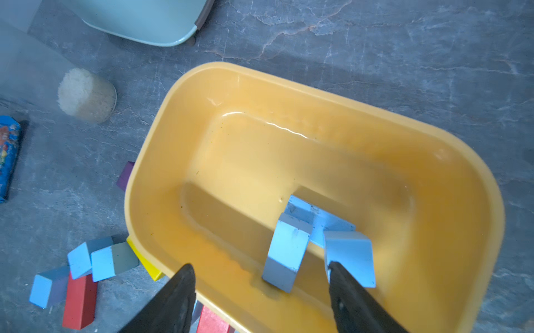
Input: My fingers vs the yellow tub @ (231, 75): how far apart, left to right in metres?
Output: Around 0.027 m left.
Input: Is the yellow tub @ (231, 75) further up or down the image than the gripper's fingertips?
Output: In the image, the yellow tub @ (231, 75) appears further up.
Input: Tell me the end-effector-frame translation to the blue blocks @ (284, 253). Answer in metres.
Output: It's 0.019 m right, 0.047 m down and 0.049 m forward in the gripper's frame.
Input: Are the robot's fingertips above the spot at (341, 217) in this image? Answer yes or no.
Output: No.
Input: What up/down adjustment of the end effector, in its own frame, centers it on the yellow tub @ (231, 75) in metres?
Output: I'd say 0.081 m up.
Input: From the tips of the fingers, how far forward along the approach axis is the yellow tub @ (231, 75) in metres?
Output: 0.112 m or so.
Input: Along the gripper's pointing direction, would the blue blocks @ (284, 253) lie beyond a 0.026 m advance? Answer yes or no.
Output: yes
